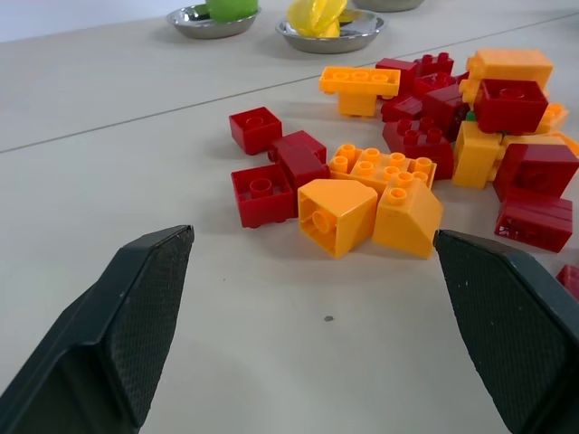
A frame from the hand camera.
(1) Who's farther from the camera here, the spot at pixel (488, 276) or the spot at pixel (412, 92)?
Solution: the spot at pixel (412, 92)
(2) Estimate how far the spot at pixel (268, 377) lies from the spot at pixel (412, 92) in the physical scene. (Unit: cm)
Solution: about 25.2 cm
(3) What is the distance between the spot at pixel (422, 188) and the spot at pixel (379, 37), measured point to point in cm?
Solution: about 35.7 cm
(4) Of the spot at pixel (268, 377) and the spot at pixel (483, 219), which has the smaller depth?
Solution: the spot at pixel (268, 377)
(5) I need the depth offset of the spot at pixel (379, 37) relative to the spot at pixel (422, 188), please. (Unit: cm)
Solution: about 27.8 cm
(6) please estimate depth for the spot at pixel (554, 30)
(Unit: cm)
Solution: about 44.2 cm
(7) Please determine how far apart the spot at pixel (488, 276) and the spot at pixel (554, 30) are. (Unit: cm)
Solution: about 52.8 cm
